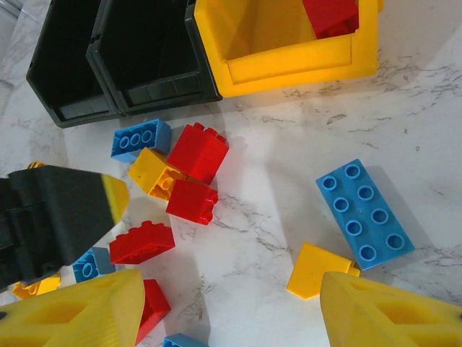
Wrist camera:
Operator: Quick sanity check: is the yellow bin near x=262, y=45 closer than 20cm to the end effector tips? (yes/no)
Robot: No
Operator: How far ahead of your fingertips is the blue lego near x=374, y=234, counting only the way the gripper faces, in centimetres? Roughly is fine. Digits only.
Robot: 7
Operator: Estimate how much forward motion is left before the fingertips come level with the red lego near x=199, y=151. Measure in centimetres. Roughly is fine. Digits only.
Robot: 15
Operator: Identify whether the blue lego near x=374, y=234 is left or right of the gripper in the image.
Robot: right
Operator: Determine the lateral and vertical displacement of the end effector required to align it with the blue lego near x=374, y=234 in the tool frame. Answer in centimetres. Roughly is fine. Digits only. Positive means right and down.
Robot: [8, 3]
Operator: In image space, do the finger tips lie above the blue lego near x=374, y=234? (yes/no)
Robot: No
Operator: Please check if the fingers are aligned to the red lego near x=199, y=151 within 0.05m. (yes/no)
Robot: Yes
